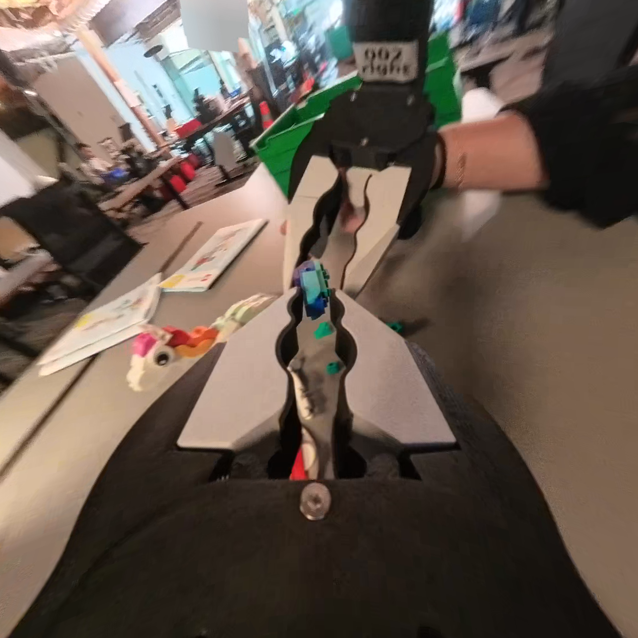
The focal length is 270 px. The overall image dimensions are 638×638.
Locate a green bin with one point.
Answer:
[300,138]

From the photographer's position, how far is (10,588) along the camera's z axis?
0.19m

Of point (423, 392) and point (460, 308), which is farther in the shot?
point (460, 308)

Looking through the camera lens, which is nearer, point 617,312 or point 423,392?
point 423,392

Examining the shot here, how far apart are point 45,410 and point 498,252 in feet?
1.73

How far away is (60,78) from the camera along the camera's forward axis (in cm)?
486.7

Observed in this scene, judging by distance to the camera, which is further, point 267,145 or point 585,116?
point 267,145

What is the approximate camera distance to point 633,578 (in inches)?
3.94

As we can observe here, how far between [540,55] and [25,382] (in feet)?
15.07

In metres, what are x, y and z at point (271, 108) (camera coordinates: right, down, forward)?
(-0.333, -1.467, 1.868)

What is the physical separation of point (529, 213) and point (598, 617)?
0.29 meters

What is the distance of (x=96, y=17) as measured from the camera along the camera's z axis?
4.71 metres

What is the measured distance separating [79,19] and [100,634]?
311.66 inches

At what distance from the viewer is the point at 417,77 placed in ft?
0.58

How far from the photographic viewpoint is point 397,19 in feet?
0.47

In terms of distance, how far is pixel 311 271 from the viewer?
5.73 inches

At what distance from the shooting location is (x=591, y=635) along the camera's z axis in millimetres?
39

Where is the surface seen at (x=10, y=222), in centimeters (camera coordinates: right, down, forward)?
(-210.7, -66.0, 183.0)
